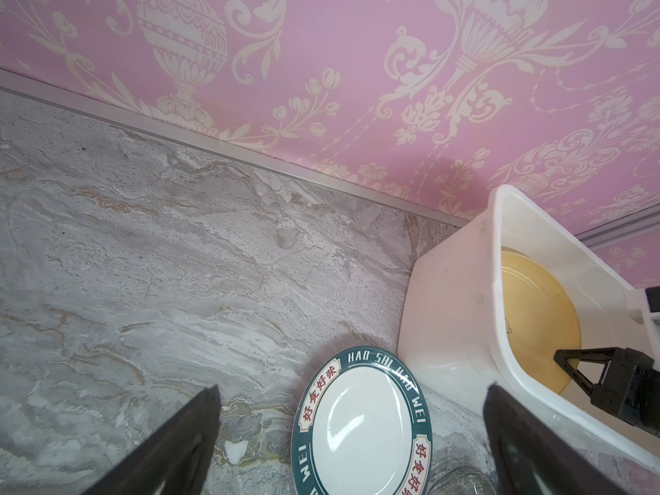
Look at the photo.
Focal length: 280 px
Query: left/right distance from the fingertips to the plate seen at x=361, y=432
No need to be exact.
Result: 1 cm to the right
Query: Along the gripper's pointing direction, would the plate seen at x=361, y=432 lie beyond a 31 cm advance?
Result: Nope
Query: What vertical offset, in the gripper frame, lies between the plate seen at x=361, y=432 and the gripper's approach axis? No need to be exact.
Result: 24 cm down
